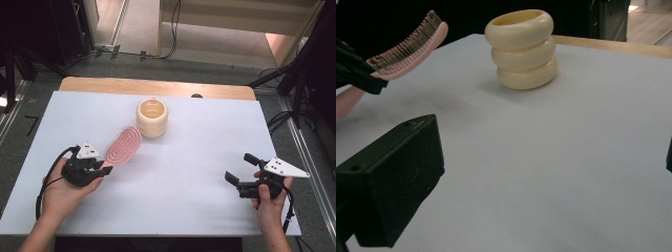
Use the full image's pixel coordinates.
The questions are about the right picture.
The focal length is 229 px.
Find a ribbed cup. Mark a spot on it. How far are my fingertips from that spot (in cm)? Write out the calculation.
Where the fingertips would meet: pixel (556, 139), depth ≈ 11.2 cm
Ribbed cup: pixel (523, 49), depth ≈ 32.2 cm
Ahead = object depth - fingertip depth = 32.2 - 11.2 = 21.0 cm
Right of the fingertips ≈ -3.0 cm
Down from the fingertips ≈ -11.4 cm
Distance = √(ahead² + right² + down²) = √(21.0² + (-3.0)² + (-11.4)²) = 24.1 cm
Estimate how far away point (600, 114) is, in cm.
28.4
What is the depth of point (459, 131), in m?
0.30
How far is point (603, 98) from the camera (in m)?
0.31
